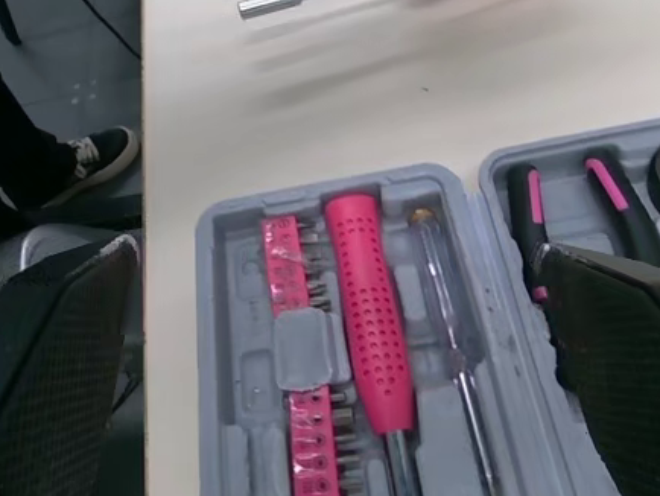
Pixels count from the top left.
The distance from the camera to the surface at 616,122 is 27.7 centimetres.
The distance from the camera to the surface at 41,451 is 6.3 centimetres.
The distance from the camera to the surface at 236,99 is 31.6 centimetres.
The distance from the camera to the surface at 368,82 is 30.8 centimetres.
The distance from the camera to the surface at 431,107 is 29.5 centimetres.
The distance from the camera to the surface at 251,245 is 26.7 centimetres.
